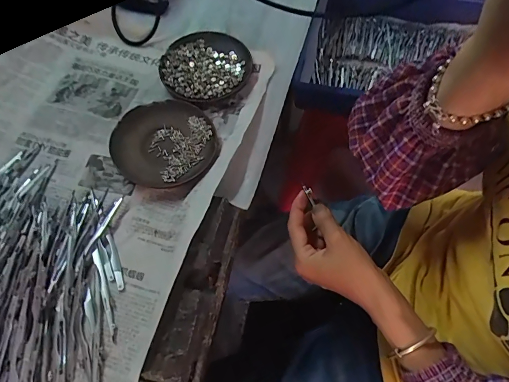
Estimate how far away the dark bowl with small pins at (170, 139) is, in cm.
41.0
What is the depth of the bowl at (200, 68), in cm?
45.9
